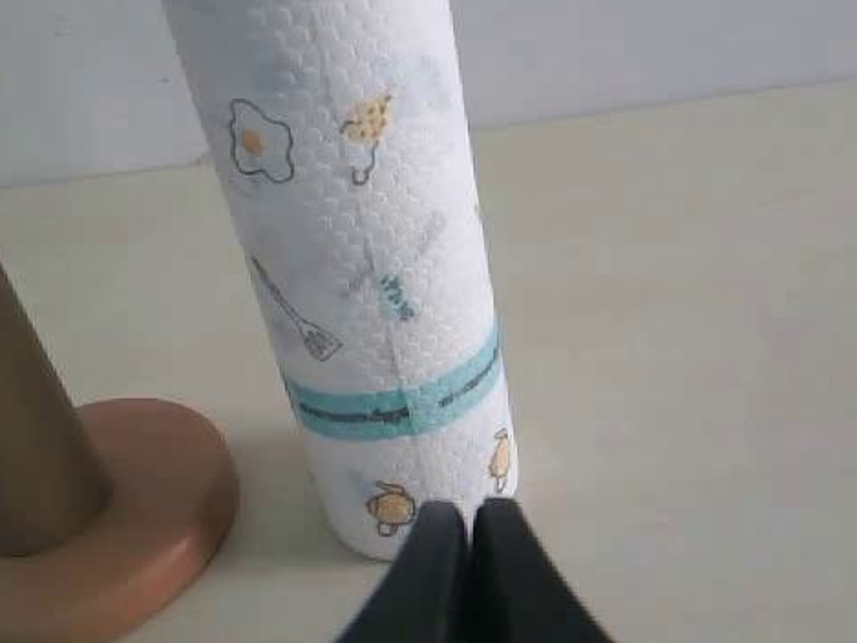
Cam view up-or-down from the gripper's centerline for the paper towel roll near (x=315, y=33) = Up.
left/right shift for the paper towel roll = Left by 40 mm.
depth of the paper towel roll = 236 mm.
